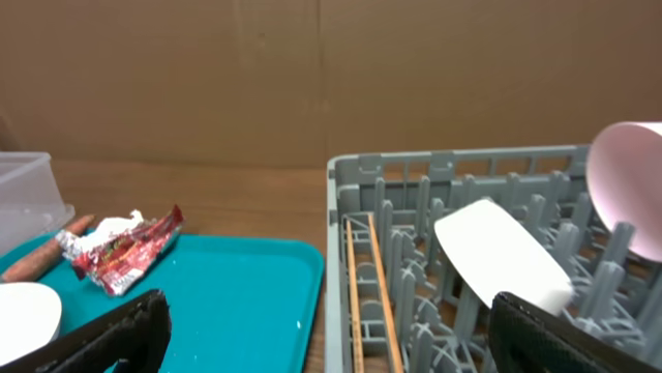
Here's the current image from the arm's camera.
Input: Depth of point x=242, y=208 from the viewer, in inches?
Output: Point x=242, y=208 sits about 21.0in away.
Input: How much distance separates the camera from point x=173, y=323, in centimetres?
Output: Somewhere near 33.1cm.
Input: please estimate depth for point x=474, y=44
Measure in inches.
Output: Close to 19.7in.
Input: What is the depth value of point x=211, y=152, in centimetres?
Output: Maybe 69.0cm.
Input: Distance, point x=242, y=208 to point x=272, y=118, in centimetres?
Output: Around 18.8cm, point to point.
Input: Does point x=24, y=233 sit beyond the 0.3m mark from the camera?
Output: yes
